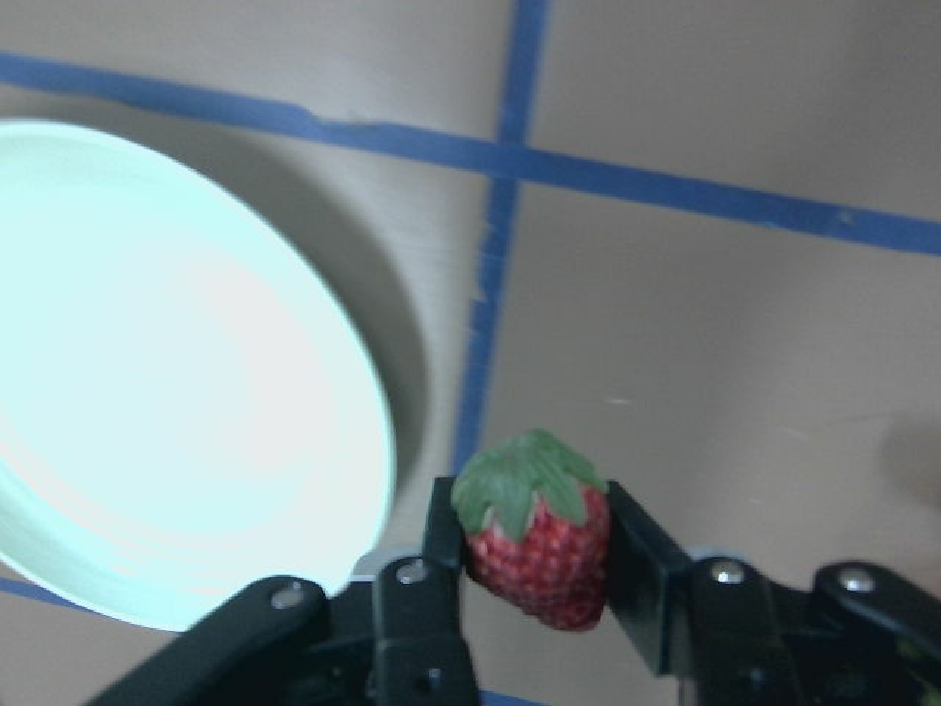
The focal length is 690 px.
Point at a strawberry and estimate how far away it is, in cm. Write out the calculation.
Location: (527, 499)
Endpoints: (530, 431), (530, 614)
Apparent span = 614 - 431 = 183 px
Actual span ≈ 3.5 cm
Distance from the camera = focal length · actual span / apparent span = 690 · 3.5 / 183 = 13.2 cm
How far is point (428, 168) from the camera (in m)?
0.212
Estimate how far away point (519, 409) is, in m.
0.244
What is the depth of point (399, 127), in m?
0.208
